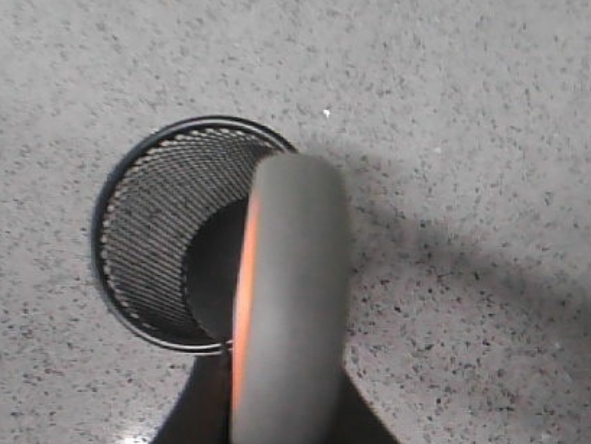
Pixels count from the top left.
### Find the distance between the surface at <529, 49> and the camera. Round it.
14 inches

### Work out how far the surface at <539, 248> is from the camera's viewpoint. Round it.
13 inches

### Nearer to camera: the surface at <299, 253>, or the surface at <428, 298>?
The surface at <299, 253>

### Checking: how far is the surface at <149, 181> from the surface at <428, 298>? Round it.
6 inches

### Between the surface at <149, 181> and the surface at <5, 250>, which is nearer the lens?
The surface at <149, 181>

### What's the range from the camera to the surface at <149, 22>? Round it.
16 inches

